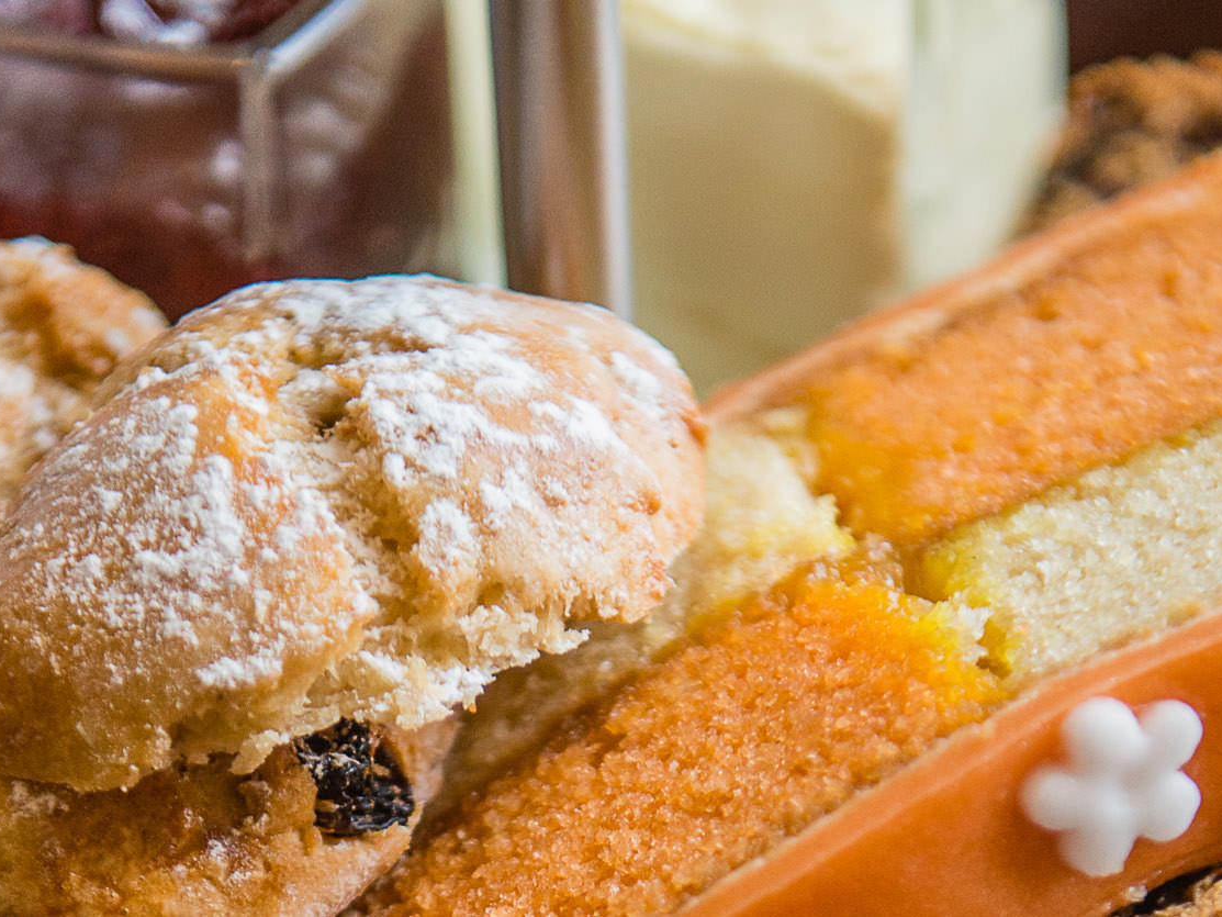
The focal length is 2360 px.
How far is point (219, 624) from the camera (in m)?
0.133
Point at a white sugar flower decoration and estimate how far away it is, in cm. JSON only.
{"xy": [1116, 780], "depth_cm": 14.9}
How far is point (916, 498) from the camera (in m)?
0.165
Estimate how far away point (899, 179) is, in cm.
22.2
